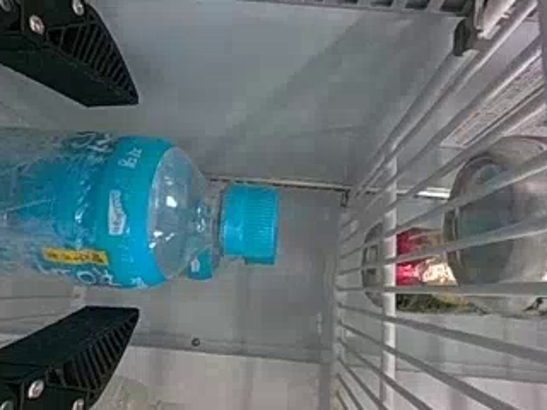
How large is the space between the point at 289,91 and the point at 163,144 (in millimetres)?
107

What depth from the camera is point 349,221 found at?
1.233 ft

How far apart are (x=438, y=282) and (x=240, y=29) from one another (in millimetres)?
206

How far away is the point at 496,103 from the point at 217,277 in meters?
0.326

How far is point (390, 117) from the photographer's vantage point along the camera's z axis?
248mm

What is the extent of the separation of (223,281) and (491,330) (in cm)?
31.3

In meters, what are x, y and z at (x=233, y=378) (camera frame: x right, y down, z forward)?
(-0.043, 0.185, 0.394)

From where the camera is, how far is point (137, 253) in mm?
135

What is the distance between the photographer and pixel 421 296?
10.30 inches

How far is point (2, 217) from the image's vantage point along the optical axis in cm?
13.5

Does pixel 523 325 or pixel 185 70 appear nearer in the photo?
pixel 185 70

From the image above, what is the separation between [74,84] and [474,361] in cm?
46.3

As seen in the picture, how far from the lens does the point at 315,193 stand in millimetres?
439

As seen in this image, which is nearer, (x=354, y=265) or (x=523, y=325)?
(x=354, y=265)

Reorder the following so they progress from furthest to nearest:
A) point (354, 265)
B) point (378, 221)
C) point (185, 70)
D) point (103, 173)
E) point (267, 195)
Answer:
point (354, 265), point (378, 221), point (185, 70), point (267, 195), point (103, 173)

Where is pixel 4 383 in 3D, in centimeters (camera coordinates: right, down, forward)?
(-6.6, 4.4, 9.0)

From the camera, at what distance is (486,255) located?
0.435 feet

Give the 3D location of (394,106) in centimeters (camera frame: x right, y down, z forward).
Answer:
(7.6, -6.2, 23.3)

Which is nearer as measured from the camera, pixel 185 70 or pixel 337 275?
pixel 185 70

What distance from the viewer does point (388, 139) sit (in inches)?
10.21

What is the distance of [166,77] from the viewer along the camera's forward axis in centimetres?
22.2

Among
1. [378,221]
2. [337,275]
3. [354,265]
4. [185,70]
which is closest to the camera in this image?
[185,70]
